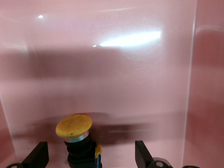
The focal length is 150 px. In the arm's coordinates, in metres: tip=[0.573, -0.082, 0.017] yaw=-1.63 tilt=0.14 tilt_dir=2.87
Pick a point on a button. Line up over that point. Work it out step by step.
Button: pixel (80, 150)
Where the gripper would land: (92, 144)
Gap right in the picture ≈ -0.012 m
Gap up in the picture ≈ 0.000 m
Picture right, in the arm's axes = (cos(yaw), sin(yaw)) = (cos(-1.63), sin(-1.63)) = (-0.059, -0.998)
Picture up, in the arm's axes = (-sin(yaw), cos(yaw)) = (0.998, -0.059)
Move = gap right × picture right + gap up × picture up = -0.012 × (-0.059, -0.998) + 0.000 × (0.998, -0.059) = (0.001, 0.012) m
New position = tip + move = (0.573, -0.082) + (0.001, 0.012) = (0.574, -0.070) m
Distance to move = √(0.001² + 0.012²) = 0.012 m
Lined up to begin with (within 0.02 m)? 0.012 < 0.02, so yes
